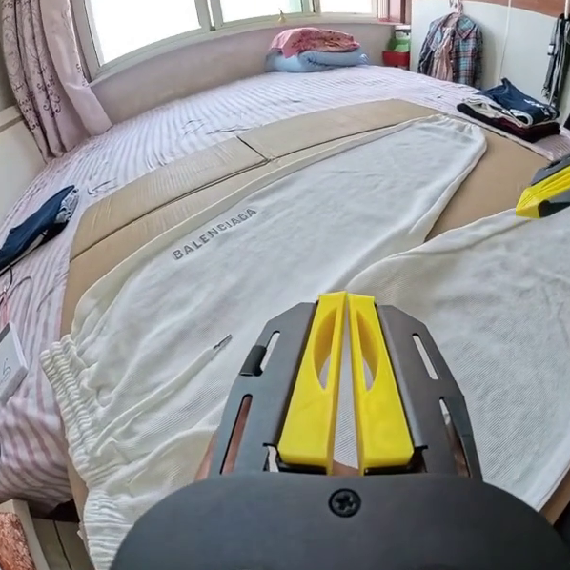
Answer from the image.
The camera is separated from the point at (532, 382) by 0.228 metres.
The camera is separated from the point at (331, 285) by 0.340 metres.
The camera is separated from the point at (150, 441) by 0.254 metres.
The camera is separated from the point at (141, 145) by 1.225 metres.
The camera is separated from the point at (529, 447) by 0.185 metres.
The camera is separated from the point at (204, 303) by 0.398 metres.
The point at (137, 314) is at a depth of 0.395 metres.
As the crow flies, the point at (137, 314) to the point at (141, 145) is 1.253 metres.
